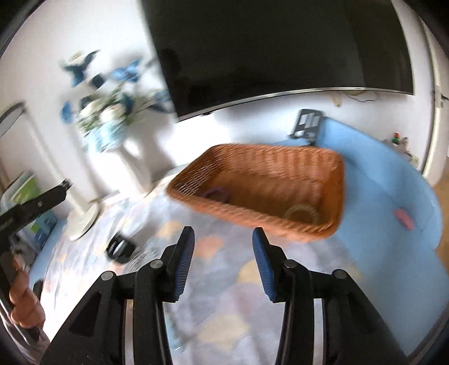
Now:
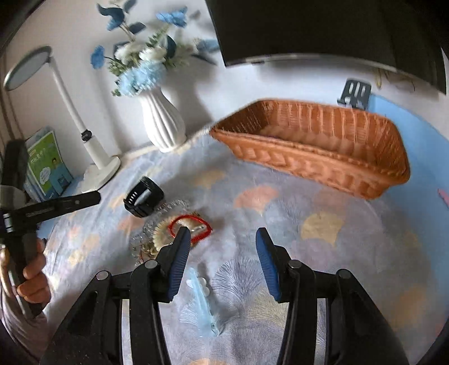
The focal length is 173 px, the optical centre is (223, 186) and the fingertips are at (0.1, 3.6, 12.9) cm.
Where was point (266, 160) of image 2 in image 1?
[216, 214]
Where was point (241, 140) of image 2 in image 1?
[189, 202]
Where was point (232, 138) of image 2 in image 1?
[182, 199]
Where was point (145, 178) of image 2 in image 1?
[120, 231]
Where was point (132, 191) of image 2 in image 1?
[111, 242]
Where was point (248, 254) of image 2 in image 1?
[198, 296]
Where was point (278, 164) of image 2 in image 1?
[226, 218]
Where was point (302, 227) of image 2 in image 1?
[241, 273]
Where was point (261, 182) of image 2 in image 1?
[212, 234]
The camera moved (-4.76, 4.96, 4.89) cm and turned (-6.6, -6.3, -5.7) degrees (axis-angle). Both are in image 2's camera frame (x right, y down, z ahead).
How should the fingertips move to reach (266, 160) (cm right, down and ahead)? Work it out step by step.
Match in image 1: (216, 214)
Lens distortion: small
Without the rotation = (216, 214) rotated by (6.6, 6.3, 5.7) degrees = (233, 194)
Disparity in y = 194 - 160 = 34 px
Pixels from centre = 194 - 186 = 8 px
Depth = (focal length · move down - pixels from centre · move ahead) / disparity = (173 · 4.96 - 8 · 4.89) / 34 = (858.08 - 39.12) / 34 = 818.96 / 34 = 24.1 cm
Right of the camera = (x - centre x) · depth / focal length = (266 - 223) · 24.1 / 173 = 6.0 cm
Down from the camera = (y - centre y) · depth / focal length = (160 - 186) · 24.1 / 173 = -3.6 cm
Offset = (right, down, depth) - fingertips = (6.0, -3.6, 24.1) - (0.1, 3.6, 12.9) = (5.9, -7.2, 11.2) cm
Between the fingers? no
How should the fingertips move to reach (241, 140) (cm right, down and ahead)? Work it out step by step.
Match in image 1: (189, 202)
Lens distortion: small
Without the rotation = (189, 202) rotated by (6.6, 6.3, 5.7) degrees = (208, 179)
Disparity in y = 179 - 140 = 39 px
Pixels from centre = 179 - 186 = -7 px
Depth = (focal length · move down - pixels from centre · move ahead) / disparity = (173 · 4.96 - (-7) · 4.89) / 39 = (858.08 - (-34.23)) / 39 = 892.31 / 39 = 22.9 cm
Right of the camera ≈ 2.4 cm
Down from the camera ≈ -6.3 cm
Offset = (right, down, depth) - fingertips = (2.4, -6.3, 22.9) - (0.1, 3.6, 12.9) = (2.3, -9.9, 10.0) cm
Between the fingers? no
